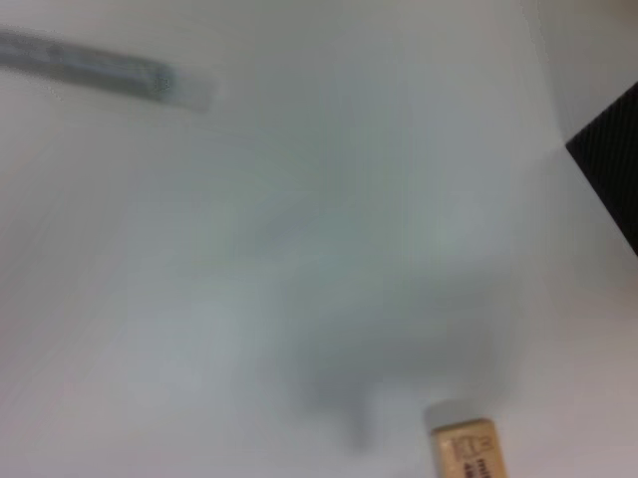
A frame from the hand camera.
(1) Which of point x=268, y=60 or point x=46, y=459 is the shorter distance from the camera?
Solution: When point x=268, y=60 and point x=46, y=459 are compared by distance to the camera, the closer is point x=46, y=459.
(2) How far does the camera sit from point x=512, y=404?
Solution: The range from the camera to point x=512, y=404 is 23.0 cm.
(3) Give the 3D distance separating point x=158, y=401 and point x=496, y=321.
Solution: Going straight from point x=158, y=401 to point x=496, y=321 covers 13.4 cm.
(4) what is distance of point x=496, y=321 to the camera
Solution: The estimated depth of point x=496, y=321 from the camera is 23.7 cm.
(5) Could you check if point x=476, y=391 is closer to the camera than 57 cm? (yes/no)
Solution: yes
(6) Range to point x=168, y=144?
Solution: The depth of point x=168, y=144 is 25.2 cm.
